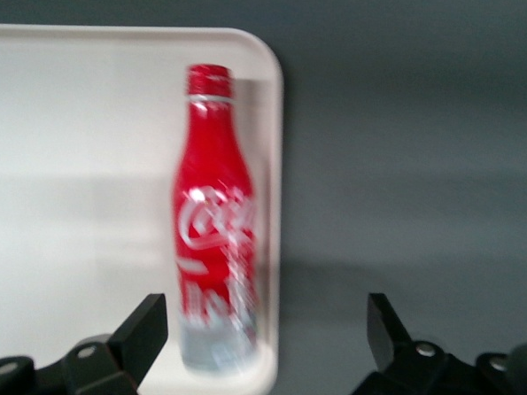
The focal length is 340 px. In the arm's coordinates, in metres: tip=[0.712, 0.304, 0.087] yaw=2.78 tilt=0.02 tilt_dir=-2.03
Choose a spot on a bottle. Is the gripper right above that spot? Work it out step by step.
Bottle: at (214, 236)
Where the gripper would land: (272, 242)
Error right in the picture ≈ -0.031 m
Error up in the picture ≈ 0.018 m
Picture right, in the arm's axes = (cos(yaw), sin(yaw)) = (cos(2.78), sin(2.78)) = (-0.935, 0.354)
Picture up, in the arm's axes = (-sin(yaw), cos(yaw)) = (-0.354, -0.935)
Move = error right × picture right + error up × picture up = -0.031 × (-0.935, 0.354) + 0.018 × (-0.354, -0.935) = (0.023, -0.028) m
Target = tip + move = (0.712, 0.304) + (0.023, -0.028) = (0.735, 0.276) m
Distance to move = √(0.023² + (-0.028)²) = 0.036 m
Lined up (within 0.02 m)? 0.036 ≥ 0.02, so no
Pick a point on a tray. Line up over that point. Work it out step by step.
Tray: at (86, 147)
Where the gripper would land: (272, 242)
Error right in the picture ≈ -0.133 m
Error up in the picture ≈ 0.073 m
Picture right, in the arm's axes = (cos(yaw), sin(yaw)) = (cos(2.78), sin(2.78)) = (-0.935, 0.354)
Picture up, in the arm's axes = (-sin(yaw), cos(yaw)) = (-0.354, -0.935)
Move = error right × picture right + error up × picture up = -0.133 × (-0.935, 0.354) + 0.073 × (-0.354, -0.935) = (0.099, -0.115) m
Target = tip + move = (0.712, 0.304) + (0.099, -0.115) = (0.811, 0.189) m
Distance to move = √(0.099² + (-0.115)²) = 0.152 m
Lined up to begin with (within 0.02 m)? 0.152 ≥ 0.02, so no
